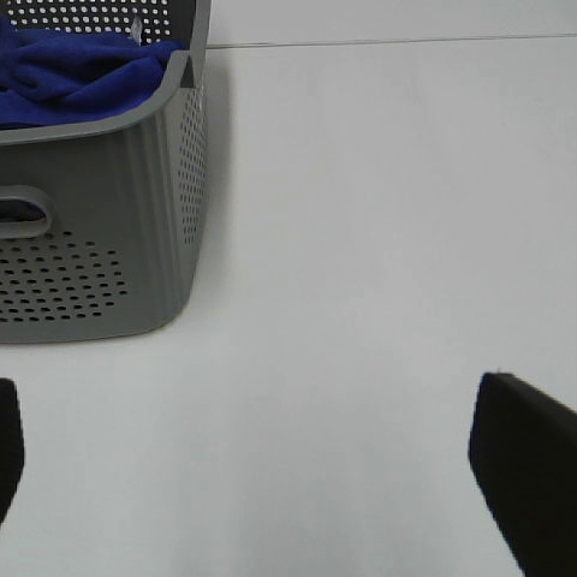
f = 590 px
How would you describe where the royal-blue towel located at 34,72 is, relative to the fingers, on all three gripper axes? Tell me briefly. Should be 16.8 centimeters left, 4.4 centimeters up and 41.2 centimeters forward.
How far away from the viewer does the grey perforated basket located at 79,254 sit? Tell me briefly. Roughly 34.9 centimeters from the viewpoint.
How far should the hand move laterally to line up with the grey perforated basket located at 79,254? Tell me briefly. My estimate is 9.5 centimeters left.
